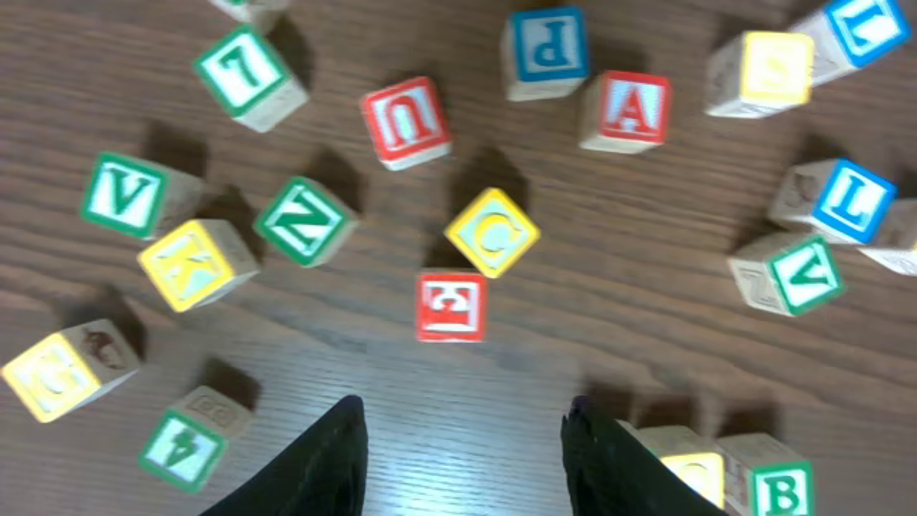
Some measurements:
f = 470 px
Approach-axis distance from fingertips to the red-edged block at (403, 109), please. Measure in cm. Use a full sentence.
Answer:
Looking down the gripper's axis, the fingertips are behind the red-edged block at (403, 109) by 13.4 cm.
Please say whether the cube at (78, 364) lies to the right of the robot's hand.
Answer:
No
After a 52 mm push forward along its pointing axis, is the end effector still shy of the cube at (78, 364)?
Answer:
Yes
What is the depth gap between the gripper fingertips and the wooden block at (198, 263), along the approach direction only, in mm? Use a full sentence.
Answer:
To be level with the wooden block at (198, 263), the gripper must still advance 105 mm.
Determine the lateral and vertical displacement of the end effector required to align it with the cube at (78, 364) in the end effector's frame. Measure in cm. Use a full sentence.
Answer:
The in-plane displacement from the gripper axis to the cube at (78, 364) amounts to 16.4 cm to the left and 5.6 cm down.
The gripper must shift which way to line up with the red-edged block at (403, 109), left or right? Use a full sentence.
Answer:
Measured against the claw, the red-edged block at (403, 109) lies left.
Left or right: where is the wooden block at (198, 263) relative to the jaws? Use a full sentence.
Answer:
To bring the tool in line with the wooden block at (198, 263), nudge it left.
